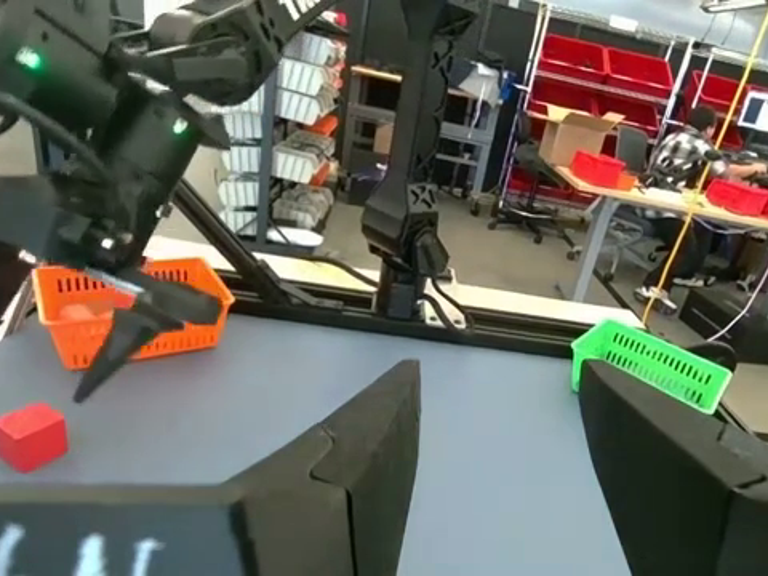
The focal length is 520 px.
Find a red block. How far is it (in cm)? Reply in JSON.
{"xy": [29, 429], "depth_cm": 33.9}
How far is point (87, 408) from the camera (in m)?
0.403
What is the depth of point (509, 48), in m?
3.513
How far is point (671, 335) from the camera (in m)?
2.784
